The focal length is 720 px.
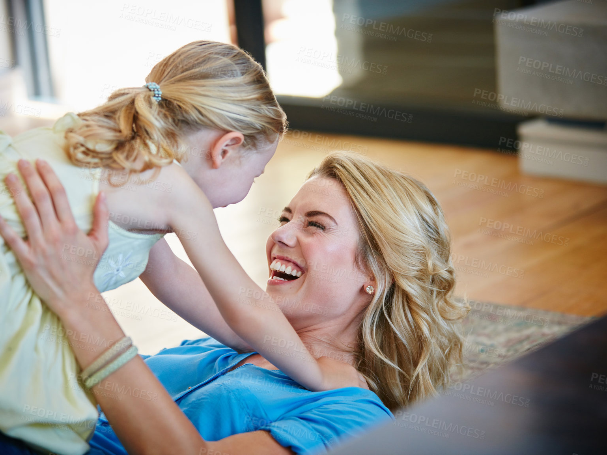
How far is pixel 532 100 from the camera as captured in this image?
14.4 ft

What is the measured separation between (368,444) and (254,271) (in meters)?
2.58

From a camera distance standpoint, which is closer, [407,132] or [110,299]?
[110,299]

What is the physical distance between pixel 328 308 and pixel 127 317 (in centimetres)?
141

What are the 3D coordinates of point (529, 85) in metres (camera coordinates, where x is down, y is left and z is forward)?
(-0.87, -1.38, 4.36)

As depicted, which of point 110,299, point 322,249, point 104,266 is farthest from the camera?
point 110,299

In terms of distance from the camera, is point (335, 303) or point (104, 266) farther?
point (335, 303)

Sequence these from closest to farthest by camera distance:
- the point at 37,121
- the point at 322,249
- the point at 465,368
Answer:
1. the point at 322,249
2. the point at 465,368
3. the point at 37,121

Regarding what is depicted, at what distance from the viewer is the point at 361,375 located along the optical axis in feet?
5.57

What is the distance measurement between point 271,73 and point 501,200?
2.79 meters

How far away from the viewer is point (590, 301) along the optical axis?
2.86 metres

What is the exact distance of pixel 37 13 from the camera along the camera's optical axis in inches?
267

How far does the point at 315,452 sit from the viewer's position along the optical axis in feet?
4.41

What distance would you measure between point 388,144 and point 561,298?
2775mm

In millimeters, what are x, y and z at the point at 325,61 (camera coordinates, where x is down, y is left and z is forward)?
(-1376, -180, 5941)

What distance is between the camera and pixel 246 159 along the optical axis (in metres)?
1.58

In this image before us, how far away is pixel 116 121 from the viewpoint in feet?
4.49

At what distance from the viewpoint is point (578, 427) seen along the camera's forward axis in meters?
0.78

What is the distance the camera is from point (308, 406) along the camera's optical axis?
1.46 m

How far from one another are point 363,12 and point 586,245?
2928 mm

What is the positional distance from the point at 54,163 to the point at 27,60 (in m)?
6.15

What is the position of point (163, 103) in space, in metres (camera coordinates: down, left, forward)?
(-0.25, 0.28, 1.44)

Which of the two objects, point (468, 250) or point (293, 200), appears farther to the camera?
point (468, 250)
